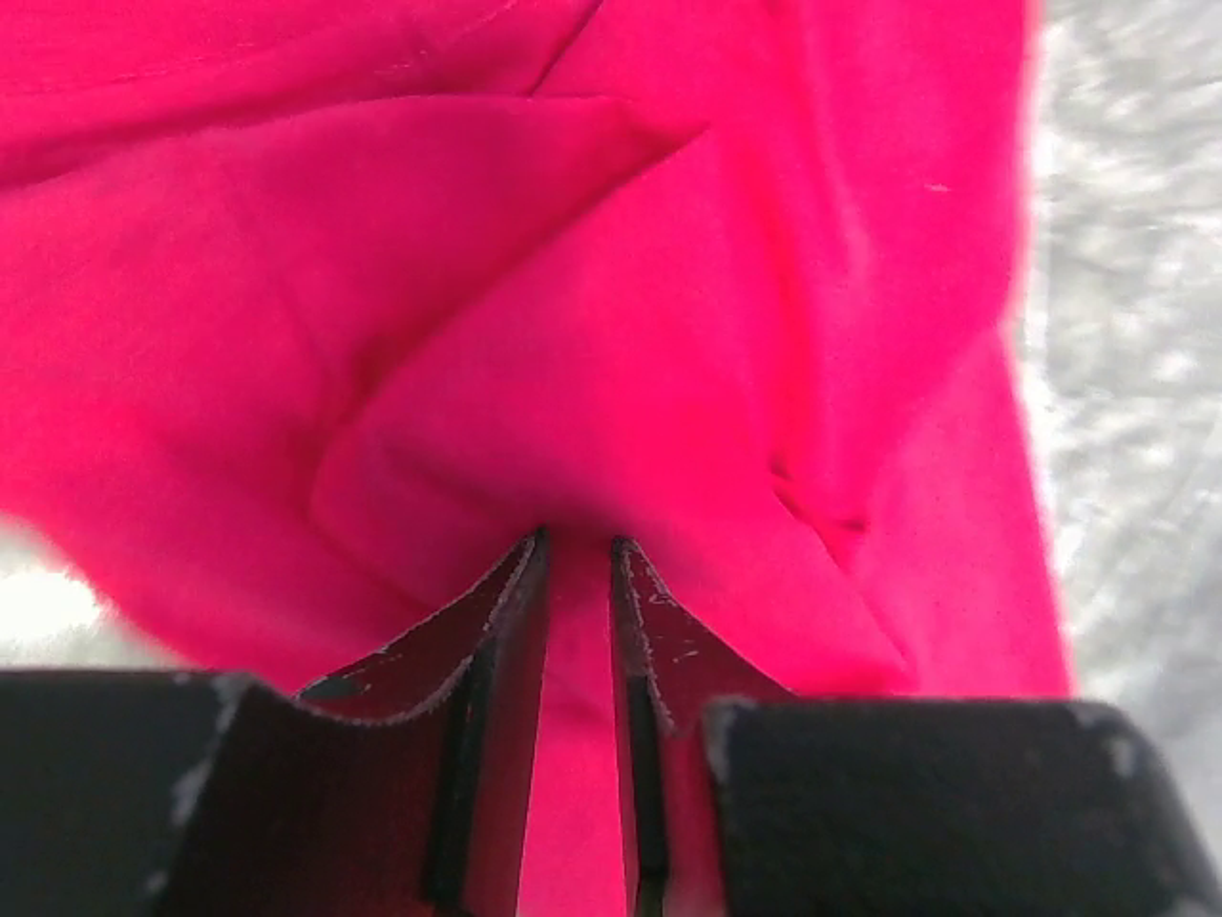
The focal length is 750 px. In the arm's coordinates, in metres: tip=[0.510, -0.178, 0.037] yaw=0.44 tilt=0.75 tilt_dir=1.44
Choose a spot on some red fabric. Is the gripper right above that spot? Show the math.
Red fabric: at (384, 287)
Where the gripper would land: (560, 536)
Gap right in the picture ≈ -0.031 m
Gap up in the picture ≈ 0.051 m
Picture right, in the arm's axes = (cos(yaw), sin(yaw)) = (cos(0.44), sin(0.44)) = (0.905, 0.426)
Picture up, in the arm's axes = (-sin(yaw), cos(yaw)) = (-0.426, 0.905)
Move = gap right · picture right + gap up · picture up = -0.031 · (0.905, 0.426) + 0.051 · (-0.426, 0.905) = (-0.050, 0.033) m
New position = tip + move = (0.510, -0.178) + (-0.050, 0.033) = (0.460, -0.145) m
Length of the move = √((-0.050)² + 0.033²) = 0.060 m
Lined up (within 0.02 m)? 0.060 ≥ 0.02, so no
